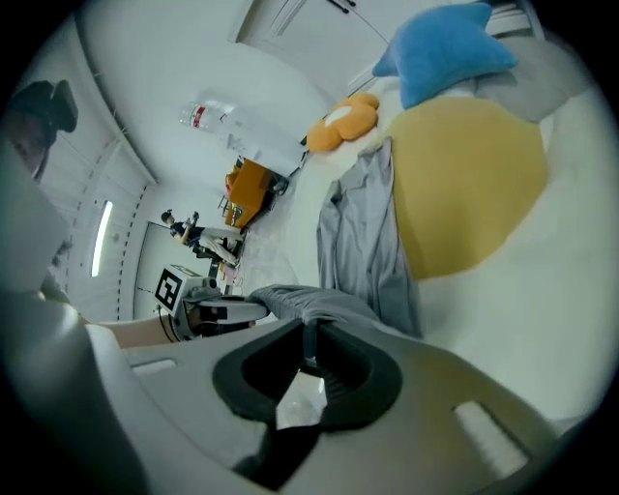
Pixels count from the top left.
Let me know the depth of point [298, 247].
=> 0.427 meters
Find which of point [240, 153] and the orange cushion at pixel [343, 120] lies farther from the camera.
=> Point [240, 153]
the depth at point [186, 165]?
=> 1.935 meters
